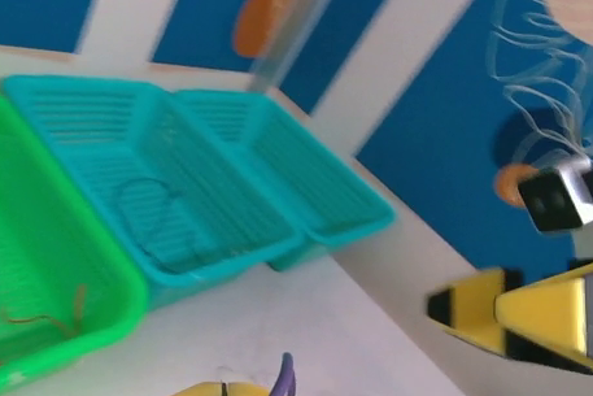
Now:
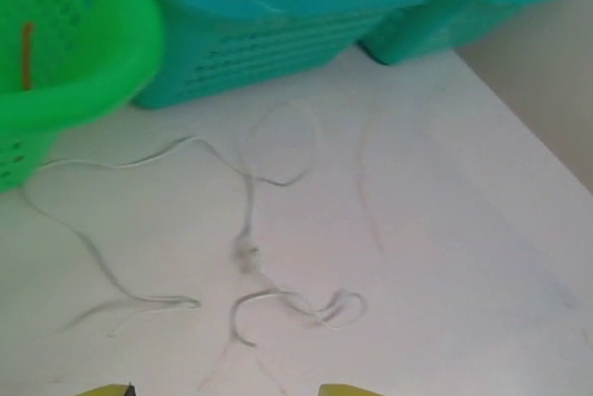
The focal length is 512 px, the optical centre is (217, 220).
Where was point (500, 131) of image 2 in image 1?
[358, 312]
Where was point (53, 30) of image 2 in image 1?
[94, 286]
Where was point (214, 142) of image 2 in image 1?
[171, 332]
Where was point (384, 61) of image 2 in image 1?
[280, 270]
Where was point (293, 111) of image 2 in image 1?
[219, 309]
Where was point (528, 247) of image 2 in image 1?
[369, 389]
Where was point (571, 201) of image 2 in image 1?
[405, 358]
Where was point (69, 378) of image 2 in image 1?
out of view
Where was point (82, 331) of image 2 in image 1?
out of view
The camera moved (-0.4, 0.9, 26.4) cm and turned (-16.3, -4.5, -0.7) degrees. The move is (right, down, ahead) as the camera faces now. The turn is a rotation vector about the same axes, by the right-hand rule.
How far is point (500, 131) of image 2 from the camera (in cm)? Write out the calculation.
In image 1: (358, 312)
Lens distortion: small
Without the rotation = (358, 312) rotated by (16.3, 4.5, 0.7) degrees = (400, 168)
Parallax in x = 400 - 500 = -100 px
Pixels from centre = 400 - 217 = 183 px
Depth = (focal length × move right - pixels from centre × move ahead) / parallax = (512 × (-0.4) - 183 × 26.4) / (-100) = (-204.8 - 4831.2) / (-100) = -5036 / (-100) = 50.4 cm
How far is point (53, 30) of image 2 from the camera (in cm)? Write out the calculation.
In image 1: (94, 286)
Lens distortion: small
Without the rotation = (94, 286) rotated by (16.3, 4.5, 0.7) degrees = (136, 138)
Parallax in y = 138 - 30 = 108 px
Pixels from centre = 138 - 220 = -82 px
Depth = (focal length × move down - pixels from centre × move ahead) / parallax = (512 × 0.9 - (-82) × 26.4) / 108 = (460.8 - (-2164.8)) / 108 = 2625.6 / 108 = 24.3 cm
